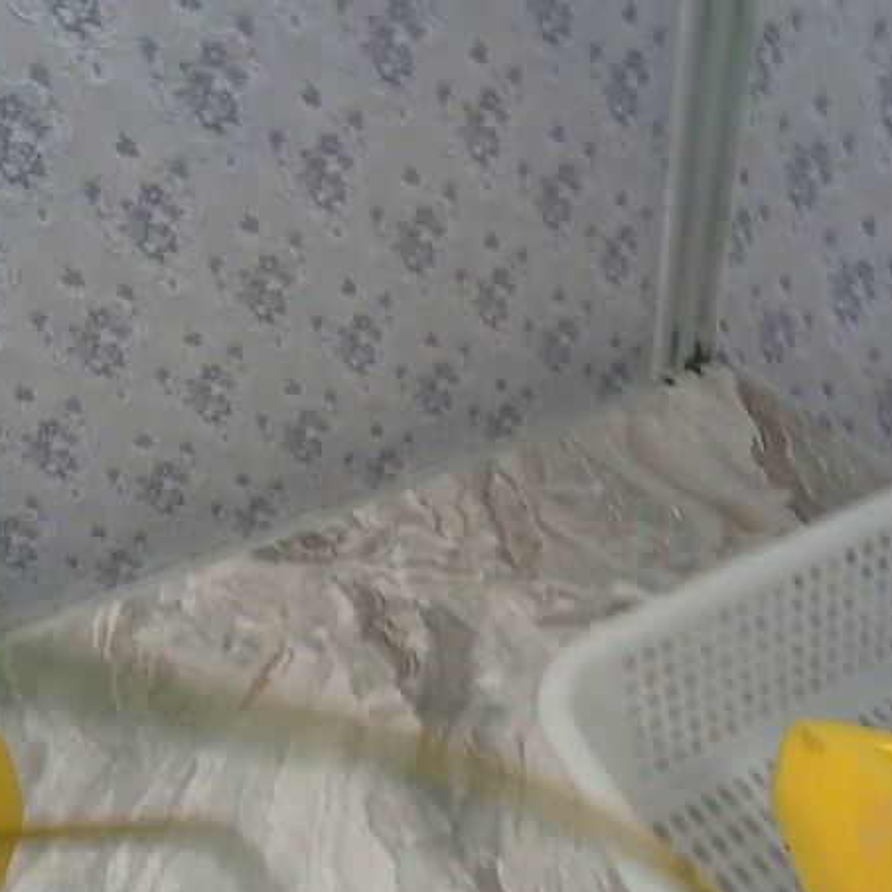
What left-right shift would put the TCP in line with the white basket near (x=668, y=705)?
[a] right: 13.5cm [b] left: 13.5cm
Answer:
a
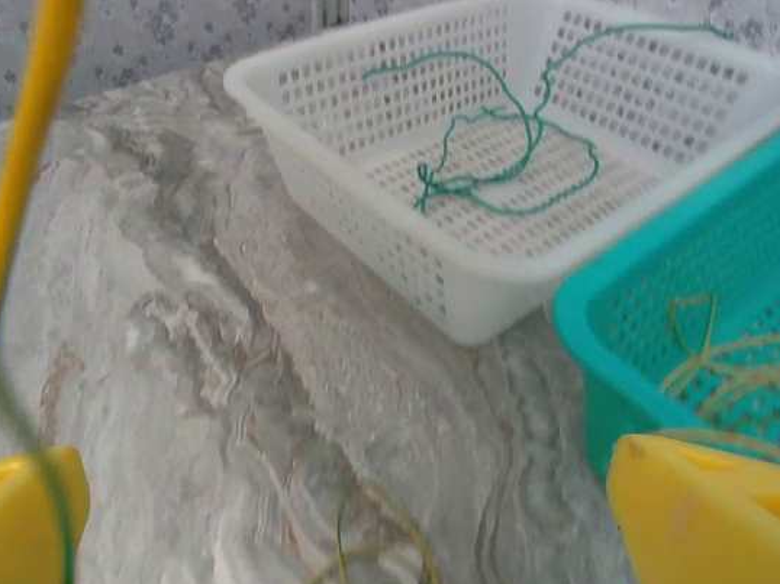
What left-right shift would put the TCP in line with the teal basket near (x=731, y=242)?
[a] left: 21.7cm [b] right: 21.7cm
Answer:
b
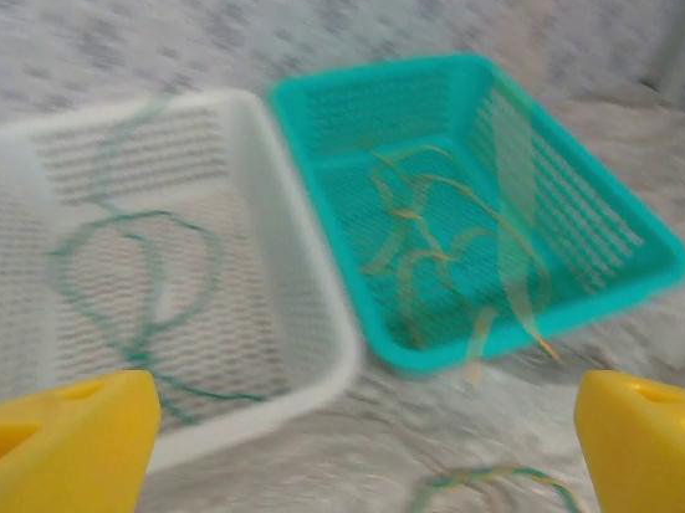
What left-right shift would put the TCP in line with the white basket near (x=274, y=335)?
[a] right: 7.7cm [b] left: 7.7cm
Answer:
b
